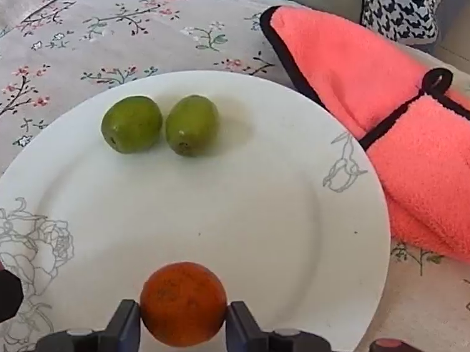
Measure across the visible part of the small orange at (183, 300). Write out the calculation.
Physical size ≈ 2.6 cm
Edges: (183, 262), (183, 346)
Size in pixels = 346 − 262 = 84 px
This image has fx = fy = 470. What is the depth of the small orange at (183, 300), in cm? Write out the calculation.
Depth = focal length × physical size ÷ size in pixels = 470 × 2.6 ÷ 84 = 14.5 cm
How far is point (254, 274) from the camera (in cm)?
20.8
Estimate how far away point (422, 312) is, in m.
0.186
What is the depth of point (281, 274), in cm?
20.4
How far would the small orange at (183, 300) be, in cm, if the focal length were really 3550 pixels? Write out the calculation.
Depth = focal length × physical size ÷ size in pixels = 3550 × 2.6 ÷ 84 = 109.9 cm
